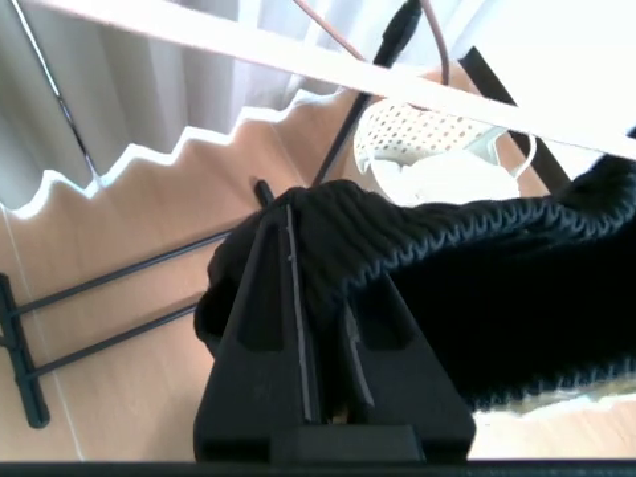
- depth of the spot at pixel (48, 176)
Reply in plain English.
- I'd say 115.5 centimeters.
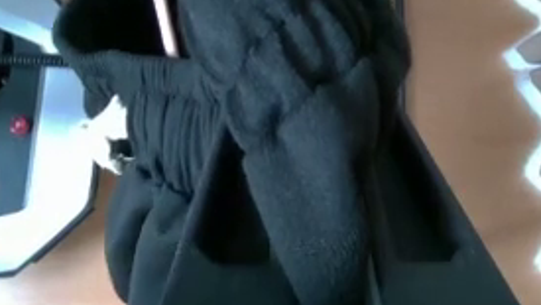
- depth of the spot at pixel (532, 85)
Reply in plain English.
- I'd say 141.3 centimeters.
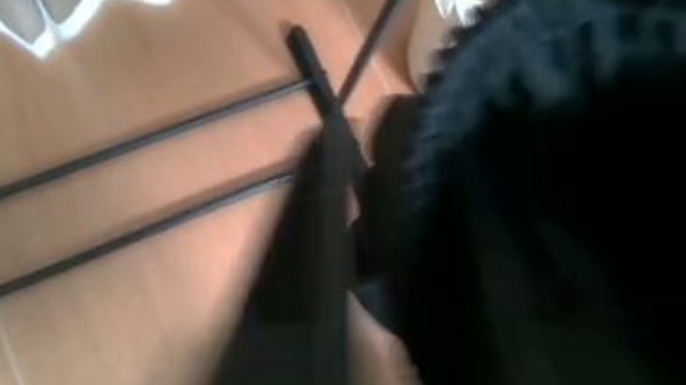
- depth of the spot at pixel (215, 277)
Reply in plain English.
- I'd say 114.9 centimeters.
